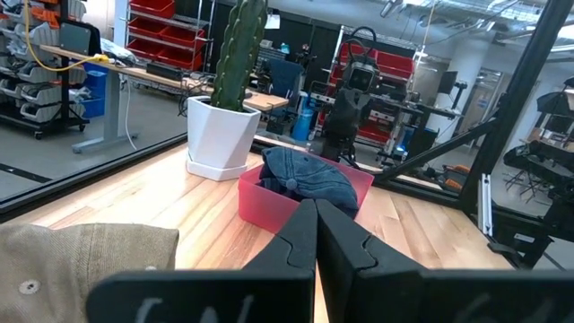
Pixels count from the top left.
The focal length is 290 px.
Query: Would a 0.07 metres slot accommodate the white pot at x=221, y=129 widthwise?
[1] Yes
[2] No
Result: [2]
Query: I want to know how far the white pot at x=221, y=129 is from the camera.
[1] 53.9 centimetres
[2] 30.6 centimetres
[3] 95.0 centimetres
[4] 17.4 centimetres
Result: [1]
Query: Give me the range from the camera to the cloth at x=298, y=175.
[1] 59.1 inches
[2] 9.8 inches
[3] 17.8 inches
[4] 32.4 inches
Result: [3]
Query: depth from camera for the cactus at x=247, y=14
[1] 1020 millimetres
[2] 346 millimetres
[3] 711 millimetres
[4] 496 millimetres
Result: [4]
